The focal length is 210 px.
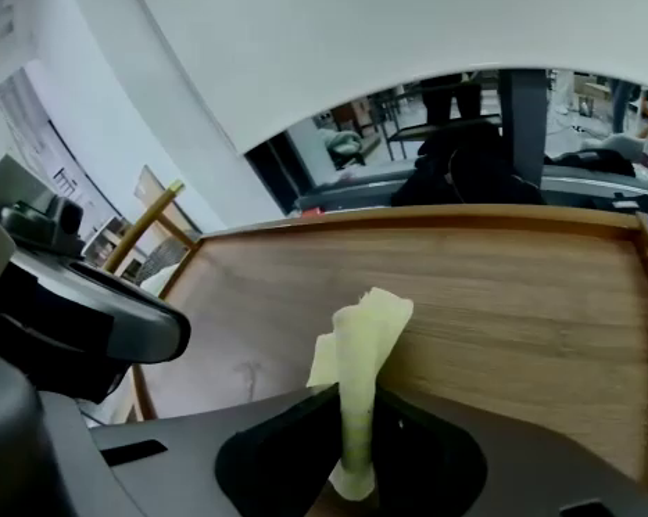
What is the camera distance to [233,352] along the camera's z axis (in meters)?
0.179

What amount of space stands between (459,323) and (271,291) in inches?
6.58

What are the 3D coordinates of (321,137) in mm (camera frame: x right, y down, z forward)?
(-30, -703, 1166)

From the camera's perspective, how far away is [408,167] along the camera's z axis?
847mm

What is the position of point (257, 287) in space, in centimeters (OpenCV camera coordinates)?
(-7.2, 3.0, 22.5)

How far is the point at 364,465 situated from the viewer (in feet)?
0.243

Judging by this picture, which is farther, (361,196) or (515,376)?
(361,196)

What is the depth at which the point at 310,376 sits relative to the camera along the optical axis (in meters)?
0.125

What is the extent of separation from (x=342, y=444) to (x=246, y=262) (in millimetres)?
241

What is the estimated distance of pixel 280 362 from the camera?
0.144 metres

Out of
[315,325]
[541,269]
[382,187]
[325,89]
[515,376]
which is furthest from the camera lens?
[382,187]

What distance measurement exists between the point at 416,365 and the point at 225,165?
35.48 inches

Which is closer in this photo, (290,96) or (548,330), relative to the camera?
(548,330)

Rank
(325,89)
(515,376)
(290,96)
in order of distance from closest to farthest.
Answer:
1. (515,376)
2. (325,89)
3. (290,96)

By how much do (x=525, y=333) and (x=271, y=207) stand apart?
97.5 cm

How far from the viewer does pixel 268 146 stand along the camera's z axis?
88.2 centimetres

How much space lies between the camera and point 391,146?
1.194 m

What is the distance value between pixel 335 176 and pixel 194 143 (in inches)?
29.13

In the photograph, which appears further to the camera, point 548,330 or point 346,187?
point 346,187

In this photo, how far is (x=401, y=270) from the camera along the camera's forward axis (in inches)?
5.52

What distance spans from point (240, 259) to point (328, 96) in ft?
1.451

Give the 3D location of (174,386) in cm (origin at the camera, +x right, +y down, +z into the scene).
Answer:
(-18.2, 14.2, 19.9)

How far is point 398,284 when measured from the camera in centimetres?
13.4
